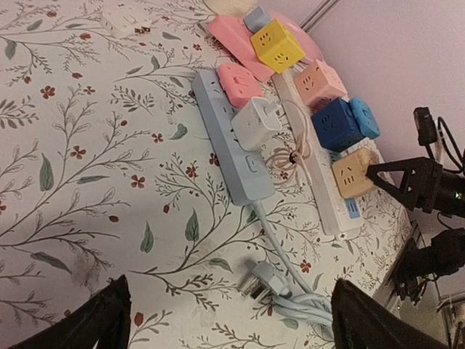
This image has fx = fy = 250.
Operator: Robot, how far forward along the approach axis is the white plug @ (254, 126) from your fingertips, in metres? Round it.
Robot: The white plug @ (254, 126): 0.18 m.
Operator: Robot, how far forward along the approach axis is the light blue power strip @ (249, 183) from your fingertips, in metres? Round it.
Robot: The light blue power strip @ (249, 183): 0.16 m.
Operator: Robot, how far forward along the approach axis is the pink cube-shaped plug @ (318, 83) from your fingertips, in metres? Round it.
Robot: The pink cube-shaped plug @ (318, 83): 0.32 m.
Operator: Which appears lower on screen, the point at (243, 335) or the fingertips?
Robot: The point at (243, 335) is lower in the photo.
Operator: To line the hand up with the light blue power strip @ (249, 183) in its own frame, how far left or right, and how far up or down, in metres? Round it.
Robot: Move 0.02 m right and 0.03 m down.
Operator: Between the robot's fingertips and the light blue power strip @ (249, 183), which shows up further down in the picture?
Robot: The robot's fingertips are further down in the picture.
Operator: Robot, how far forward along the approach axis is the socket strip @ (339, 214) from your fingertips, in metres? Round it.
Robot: The socket strip @ (339, 214): 0.20 m.
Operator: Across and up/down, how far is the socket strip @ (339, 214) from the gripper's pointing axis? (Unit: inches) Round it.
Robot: Go 6 in right and 4 in down.
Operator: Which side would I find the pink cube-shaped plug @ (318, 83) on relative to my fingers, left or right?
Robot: Going by the photo, right.
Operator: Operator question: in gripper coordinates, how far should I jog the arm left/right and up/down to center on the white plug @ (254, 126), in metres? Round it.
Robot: Shift 0.02 m right and 0.02 m up.
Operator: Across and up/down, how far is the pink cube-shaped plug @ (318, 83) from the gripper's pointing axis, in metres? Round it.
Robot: Go 0.14 m right and 0.06 m up.
